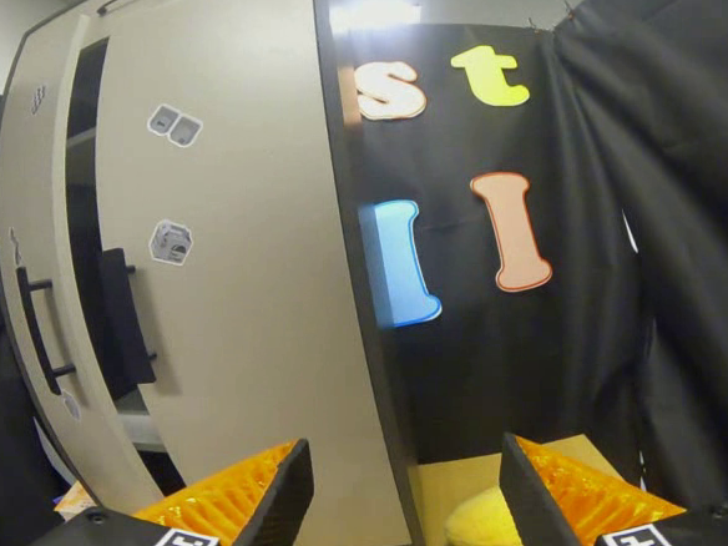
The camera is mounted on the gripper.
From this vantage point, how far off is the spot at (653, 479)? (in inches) 26.1 inches.
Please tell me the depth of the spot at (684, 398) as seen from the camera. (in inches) 24.3 inches.
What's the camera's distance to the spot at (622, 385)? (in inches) 31.8 inches.
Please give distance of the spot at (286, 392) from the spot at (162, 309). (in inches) 5.8 inches.
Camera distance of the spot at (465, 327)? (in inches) 32.4 inches.
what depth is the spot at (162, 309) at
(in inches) 13.4 inches.
